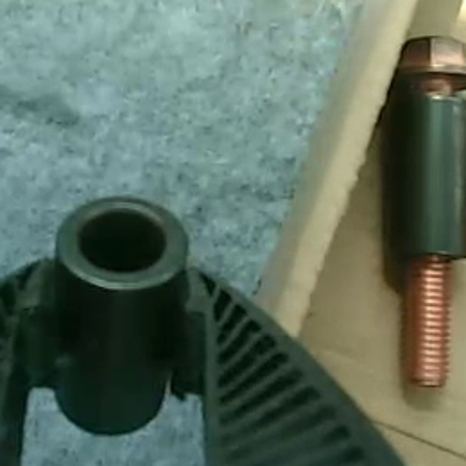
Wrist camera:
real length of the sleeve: 3.8 centimeters.
